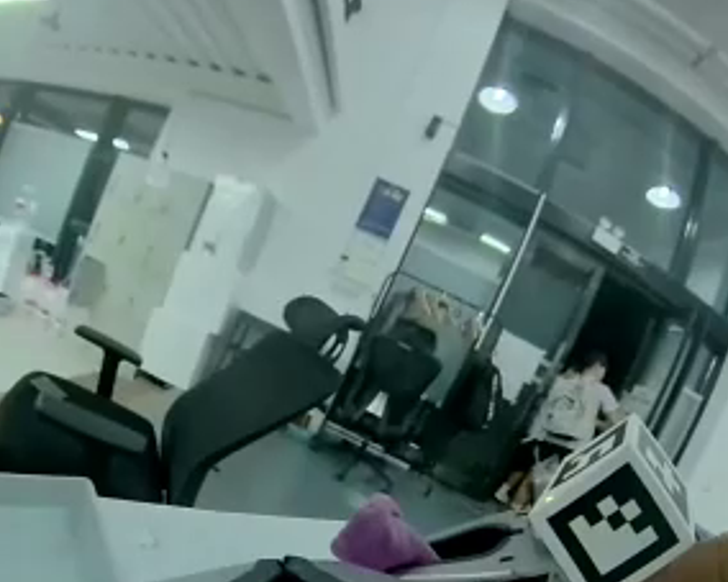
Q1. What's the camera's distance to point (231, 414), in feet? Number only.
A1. 3.1

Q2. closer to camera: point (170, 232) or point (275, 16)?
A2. point (275, 16)

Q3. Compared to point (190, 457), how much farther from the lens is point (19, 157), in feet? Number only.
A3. 8.5

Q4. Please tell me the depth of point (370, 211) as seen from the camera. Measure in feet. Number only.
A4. 10.7

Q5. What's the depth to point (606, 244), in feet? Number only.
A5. 11.4

